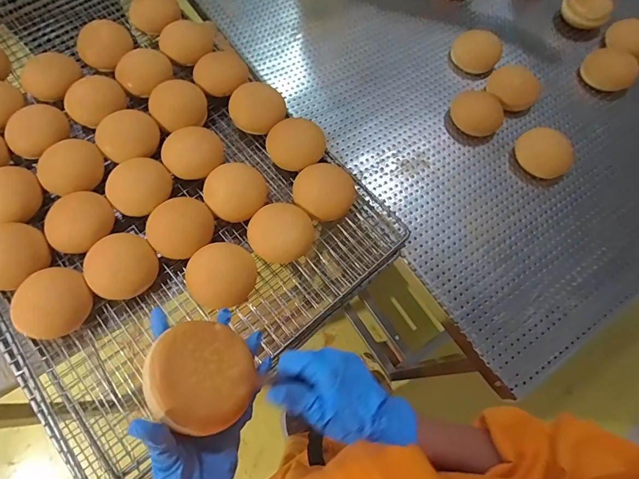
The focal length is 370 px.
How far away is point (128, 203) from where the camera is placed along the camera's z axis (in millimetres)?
560

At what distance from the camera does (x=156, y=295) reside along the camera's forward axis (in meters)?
0.543

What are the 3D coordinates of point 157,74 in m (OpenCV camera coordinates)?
(-0.295, -0.299, 0.659)

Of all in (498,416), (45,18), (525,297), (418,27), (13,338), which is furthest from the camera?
(418,27)

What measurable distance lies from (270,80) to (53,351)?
0.613 metres

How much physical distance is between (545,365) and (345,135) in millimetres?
498

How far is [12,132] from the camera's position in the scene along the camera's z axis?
0.576m

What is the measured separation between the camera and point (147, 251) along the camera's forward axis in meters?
0.536

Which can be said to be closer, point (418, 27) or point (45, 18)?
point (45, 18)

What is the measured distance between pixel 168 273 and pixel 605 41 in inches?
41.88

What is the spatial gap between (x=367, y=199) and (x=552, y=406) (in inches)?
55.13

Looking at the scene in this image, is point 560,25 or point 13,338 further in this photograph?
point 560,25

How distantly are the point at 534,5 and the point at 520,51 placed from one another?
146 mm

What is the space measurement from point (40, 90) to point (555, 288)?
941 millimetres

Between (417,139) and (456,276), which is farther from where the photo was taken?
(417,139)

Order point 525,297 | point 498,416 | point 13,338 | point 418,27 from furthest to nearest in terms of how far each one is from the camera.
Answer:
point 418,27
point 525,297
point 13,338
point 498,416

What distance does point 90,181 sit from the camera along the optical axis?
1.919 feet

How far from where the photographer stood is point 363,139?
72.1 centimetres

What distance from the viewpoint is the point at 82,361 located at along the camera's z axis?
1.631 ft

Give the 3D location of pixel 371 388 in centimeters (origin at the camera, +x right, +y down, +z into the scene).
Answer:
(4.7, 13.6, 34.2)

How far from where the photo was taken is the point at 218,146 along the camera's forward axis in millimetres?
619

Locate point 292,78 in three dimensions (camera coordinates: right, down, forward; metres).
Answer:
(-0.057, -0.334, 0.773)

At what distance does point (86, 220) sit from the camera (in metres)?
0.547
